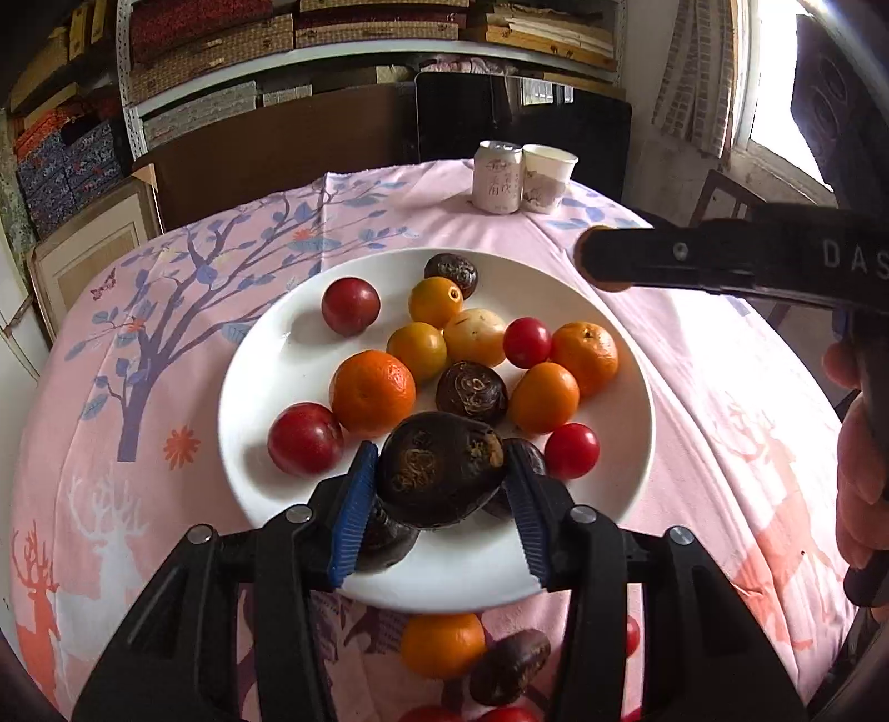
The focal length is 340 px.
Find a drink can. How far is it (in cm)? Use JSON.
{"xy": [498, 176], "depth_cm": 36.6}
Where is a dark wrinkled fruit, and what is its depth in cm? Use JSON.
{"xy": [439, 470], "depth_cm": 10.3}
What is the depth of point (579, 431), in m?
0.164
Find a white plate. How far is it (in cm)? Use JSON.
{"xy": [267, 356], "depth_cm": 20.3}
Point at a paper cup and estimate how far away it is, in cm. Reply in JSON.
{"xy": [548, 170], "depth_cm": 36.1}
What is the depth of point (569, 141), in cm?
104.6
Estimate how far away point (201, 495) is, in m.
0.160
